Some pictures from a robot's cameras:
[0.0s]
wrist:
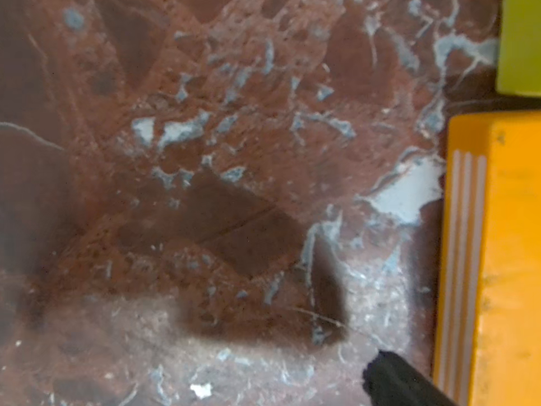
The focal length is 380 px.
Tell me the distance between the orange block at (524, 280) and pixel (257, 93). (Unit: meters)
0.074 m.
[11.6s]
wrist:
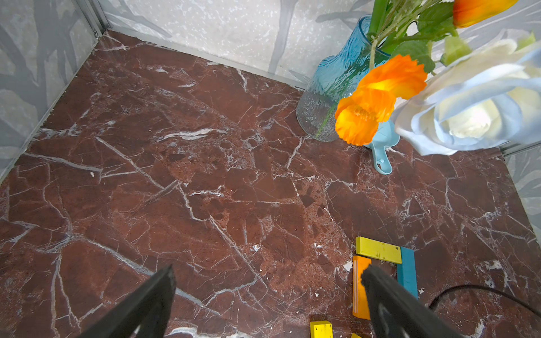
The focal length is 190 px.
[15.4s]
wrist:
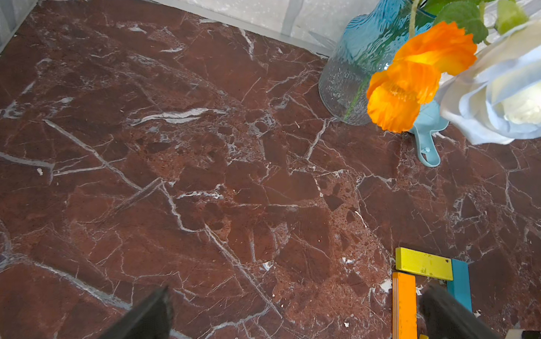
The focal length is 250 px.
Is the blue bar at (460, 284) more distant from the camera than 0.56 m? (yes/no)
No.
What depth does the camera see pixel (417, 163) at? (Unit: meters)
0.427 m.
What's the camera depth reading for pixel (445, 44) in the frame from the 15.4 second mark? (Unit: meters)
0.125 m.
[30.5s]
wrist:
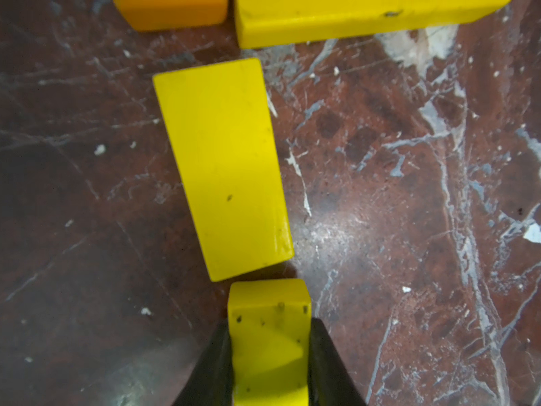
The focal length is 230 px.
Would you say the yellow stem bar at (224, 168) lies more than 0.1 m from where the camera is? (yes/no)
No.
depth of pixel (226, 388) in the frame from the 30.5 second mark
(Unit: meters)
0.080 m.
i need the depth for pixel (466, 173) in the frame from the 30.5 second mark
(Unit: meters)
0.104 m.
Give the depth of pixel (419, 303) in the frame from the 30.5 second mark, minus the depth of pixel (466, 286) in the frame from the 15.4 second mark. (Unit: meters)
-0.237 m.
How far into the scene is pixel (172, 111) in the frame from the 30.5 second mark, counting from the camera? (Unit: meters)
0.063 m.
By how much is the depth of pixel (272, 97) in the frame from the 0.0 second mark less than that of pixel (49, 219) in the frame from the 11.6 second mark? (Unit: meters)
0.168 m.
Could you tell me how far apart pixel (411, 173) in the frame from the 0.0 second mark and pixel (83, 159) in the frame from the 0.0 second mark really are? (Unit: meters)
0.085 m.
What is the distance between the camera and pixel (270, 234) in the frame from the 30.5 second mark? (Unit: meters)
0.076 m.
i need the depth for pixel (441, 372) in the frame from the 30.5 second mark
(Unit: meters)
0.131 m.
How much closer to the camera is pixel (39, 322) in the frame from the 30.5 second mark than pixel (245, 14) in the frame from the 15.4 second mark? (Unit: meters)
0.380 m.
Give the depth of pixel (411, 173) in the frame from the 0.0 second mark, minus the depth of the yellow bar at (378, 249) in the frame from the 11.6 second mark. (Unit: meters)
-0.245 m.
